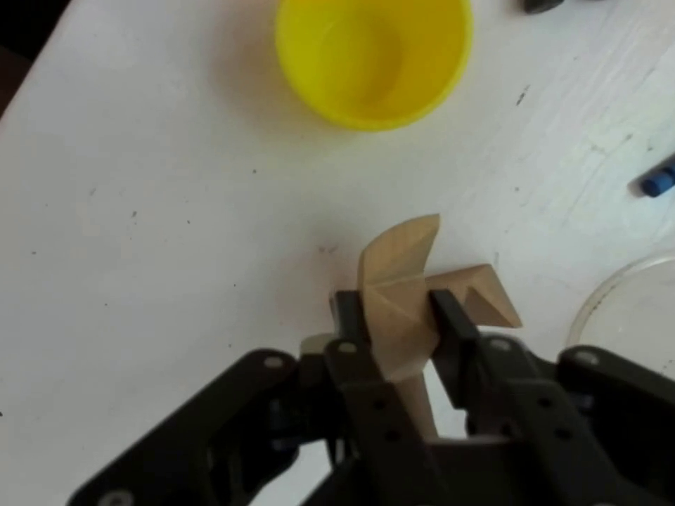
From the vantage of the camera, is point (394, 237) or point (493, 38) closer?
point (394, 237)

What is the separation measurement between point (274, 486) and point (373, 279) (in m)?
0.10

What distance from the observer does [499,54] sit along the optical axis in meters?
0.19

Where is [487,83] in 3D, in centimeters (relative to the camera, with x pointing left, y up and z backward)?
(-5.3, 6.1, -18.9)

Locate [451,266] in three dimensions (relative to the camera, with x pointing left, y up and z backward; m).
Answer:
(-0.042, -0.005, -0.196)

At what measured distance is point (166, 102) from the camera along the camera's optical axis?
0.18m

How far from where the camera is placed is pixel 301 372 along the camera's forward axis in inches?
4.94

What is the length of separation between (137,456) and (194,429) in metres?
0.01

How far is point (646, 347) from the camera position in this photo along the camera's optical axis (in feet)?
0.68

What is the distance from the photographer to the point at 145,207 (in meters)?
0.18

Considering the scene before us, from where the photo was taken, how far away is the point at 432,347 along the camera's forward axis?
164 millimetres

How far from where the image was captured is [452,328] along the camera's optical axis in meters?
0.15

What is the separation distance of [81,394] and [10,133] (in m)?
0.10

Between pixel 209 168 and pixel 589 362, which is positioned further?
pixel 209 168

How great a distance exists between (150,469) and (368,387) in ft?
0.14

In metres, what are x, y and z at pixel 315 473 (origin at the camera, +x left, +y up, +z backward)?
(0.009, -0.087, -0.203)

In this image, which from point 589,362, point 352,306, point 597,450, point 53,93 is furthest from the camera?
point 53,93

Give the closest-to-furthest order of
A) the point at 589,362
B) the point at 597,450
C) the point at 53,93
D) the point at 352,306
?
1. the point at 597,450
2. the point at 589,362
3. the point at 352,306
4. the point at 53,93

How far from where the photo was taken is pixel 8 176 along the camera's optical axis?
17.8 centimetres

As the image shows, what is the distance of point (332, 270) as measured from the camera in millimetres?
192

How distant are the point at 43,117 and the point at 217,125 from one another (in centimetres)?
6.1

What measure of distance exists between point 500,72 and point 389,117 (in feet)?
0.18

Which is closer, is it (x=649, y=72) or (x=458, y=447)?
(x=458, y=447)
